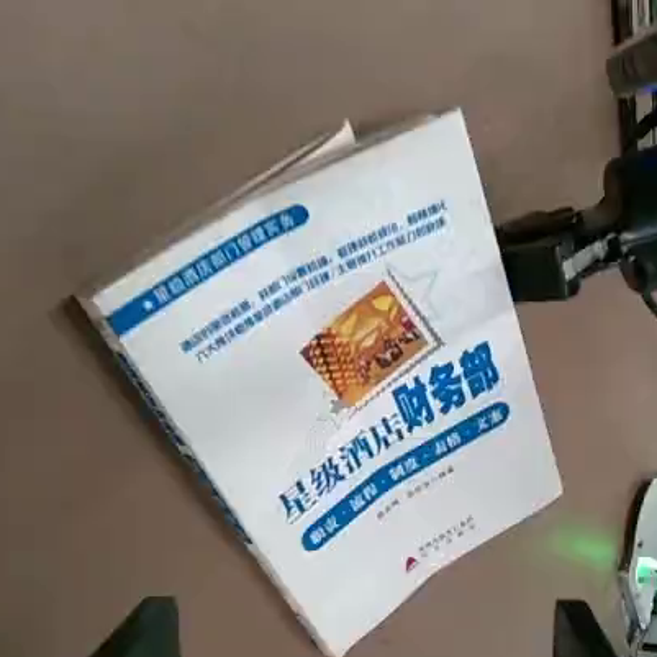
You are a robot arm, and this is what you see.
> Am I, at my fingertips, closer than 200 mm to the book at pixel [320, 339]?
Yep.
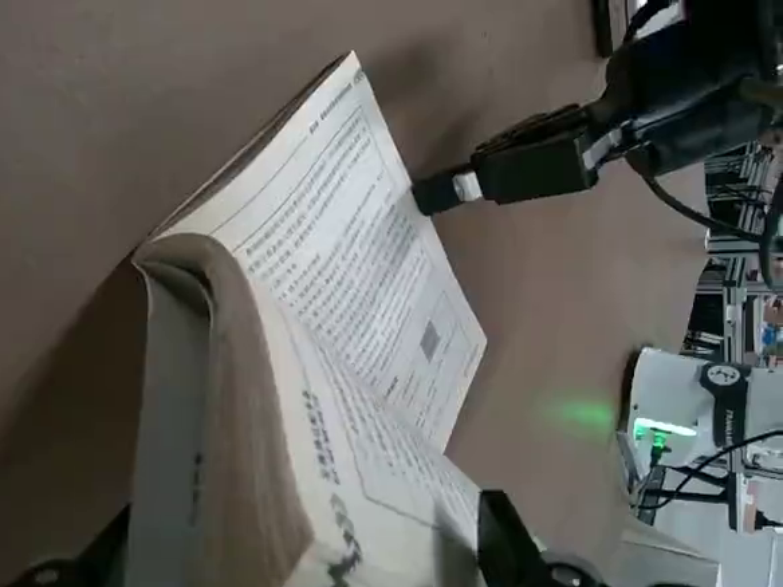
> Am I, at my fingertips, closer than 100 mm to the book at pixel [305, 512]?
Yep.
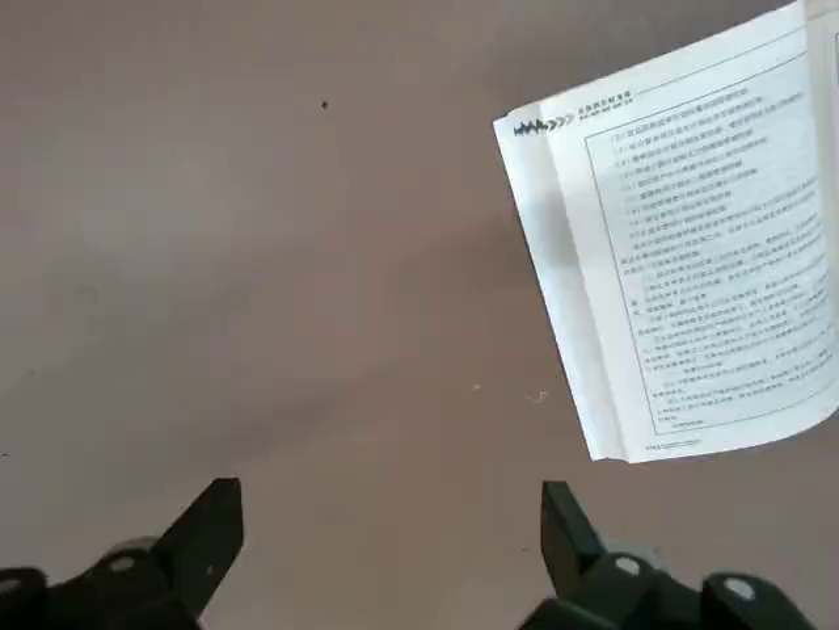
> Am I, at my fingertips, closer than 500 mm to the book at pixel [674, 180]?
Yep.
